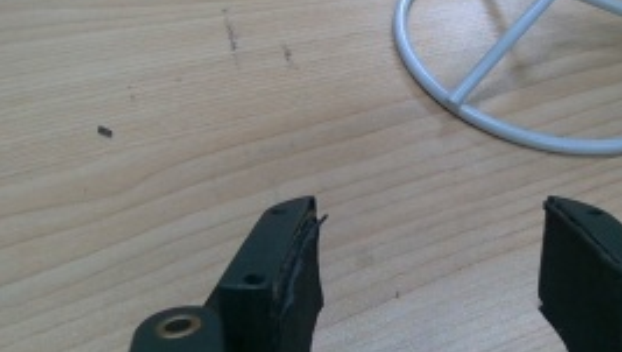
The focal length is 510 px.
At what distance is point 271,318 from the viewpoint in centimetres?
7.1

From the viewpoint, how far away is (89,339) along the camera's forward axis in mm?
148

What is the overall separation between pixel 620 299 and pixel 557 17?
192 millimetres

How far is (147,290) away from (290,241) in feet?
0.287

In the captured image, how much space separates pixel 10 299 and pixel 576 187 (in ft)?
0.602

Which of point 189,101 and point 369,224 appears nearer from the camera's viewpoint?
point 369,224

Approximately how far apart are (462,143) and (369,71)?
50 mm

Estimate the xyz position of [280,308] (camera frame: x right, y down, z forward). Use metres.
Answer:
(-0.004, 0.019, 0.073)

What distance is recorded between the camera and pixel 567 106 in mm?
189

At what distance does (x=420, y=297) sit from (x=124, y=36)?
0.165 m

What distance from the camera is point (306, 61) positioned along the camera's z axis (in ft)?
0.694

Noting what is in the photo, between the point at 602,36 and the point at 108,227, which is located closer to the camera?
the point at 108,227

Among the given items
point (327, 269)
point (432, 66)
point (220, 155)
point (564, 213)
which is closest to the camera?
point (564, 213)

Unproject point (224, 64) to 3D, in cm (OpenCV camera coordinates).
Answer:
(-3.4, -4.5, 21.3)

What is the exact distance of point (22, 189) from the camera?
7.12 inches

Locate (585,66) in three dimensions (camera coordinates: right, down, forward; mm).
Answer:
(116, -46, 202)

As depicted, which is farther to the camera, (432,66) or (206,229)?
(432,66)

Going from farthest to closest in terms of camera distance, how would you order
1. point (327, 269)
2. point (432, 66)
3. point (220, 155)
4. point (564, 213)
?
point (432, 66), point (220, 155), point (327, 269), point (564, 213)

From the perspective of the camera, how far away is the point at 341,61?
21.1cm

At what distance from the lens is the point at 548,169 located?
172 millimetres

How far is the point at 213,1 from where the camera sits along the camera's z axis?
9.38 inches

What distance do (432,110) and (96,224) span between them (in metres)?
0.124

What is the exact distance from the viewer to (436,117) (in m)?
0.189
